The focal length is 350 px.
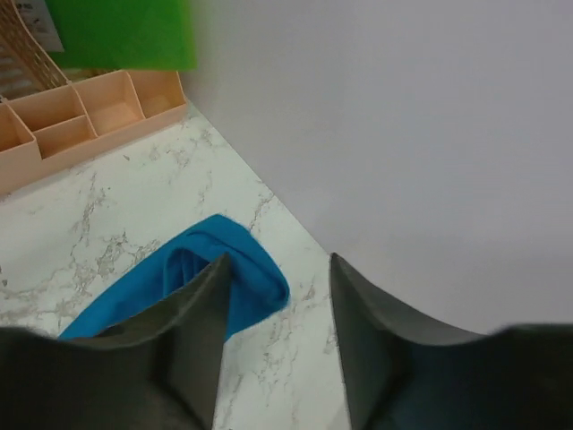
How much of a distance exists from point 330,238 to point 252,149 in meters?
0.210

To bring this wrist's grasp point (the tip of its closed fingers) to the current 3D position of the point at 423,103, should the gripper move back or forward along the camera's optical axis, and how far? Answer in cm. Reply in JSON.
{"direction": "forward", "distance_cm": 24.2}

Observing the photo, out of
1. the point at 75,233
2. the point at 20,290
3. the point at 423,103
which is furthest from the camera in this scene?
the point at 75,233

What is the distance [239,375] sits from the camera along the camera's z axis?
49.2 centimetres

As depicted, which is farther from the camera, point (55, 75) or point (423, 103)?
point (55, 75)

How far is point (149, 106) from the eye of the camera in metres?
0.574

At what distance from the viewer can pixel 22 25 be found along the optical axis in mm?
475

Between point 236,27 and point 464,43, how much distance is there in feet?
1.001

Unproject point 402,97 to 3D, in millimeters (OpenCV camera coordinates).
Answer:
(136, -137, 402)

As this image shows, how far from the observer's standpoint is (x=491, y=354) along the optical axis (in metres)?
0.039

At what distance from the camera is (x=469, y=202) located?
42.1cm

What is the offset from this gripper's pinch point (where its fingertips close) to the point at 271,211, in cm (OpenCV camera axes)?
(-2.2, -2.8, 48.3)

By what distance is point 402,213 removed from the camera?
491mm

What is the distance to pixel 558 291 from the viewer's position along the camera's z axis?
0.411 metres

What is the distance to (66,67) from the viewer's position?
1.714ft

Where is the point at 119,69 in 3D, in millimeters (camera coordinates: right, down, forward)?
(-246, -218, 517)

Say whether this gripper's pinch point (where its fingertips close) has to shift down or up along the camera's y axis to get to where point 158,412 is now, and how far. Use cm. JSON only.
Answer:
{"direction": "down", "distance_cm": 1.7}

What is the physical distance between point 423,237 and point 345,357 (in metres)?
0.418

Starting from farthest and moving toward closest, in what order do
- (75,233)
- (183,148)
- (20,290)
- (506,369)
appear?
(183,148), (75,233), (20,290), (506,369)

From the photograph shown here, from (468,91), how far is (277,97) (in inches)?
10.29

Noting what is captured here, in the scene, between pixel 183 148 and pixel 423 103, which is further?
pixel 183 148

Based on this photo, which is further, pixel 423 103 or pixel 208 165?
pixel 208 165

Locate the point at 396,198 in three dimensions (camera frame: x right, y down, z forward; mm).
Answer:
(154, -24, 484)

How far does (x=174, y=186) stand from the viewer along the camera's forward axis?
0.571 metres

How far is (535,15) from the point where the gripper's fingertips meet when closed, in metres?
0.322

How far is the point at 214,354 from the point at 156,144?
1.784 ft

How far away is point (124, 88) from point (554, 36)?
539 millimetres
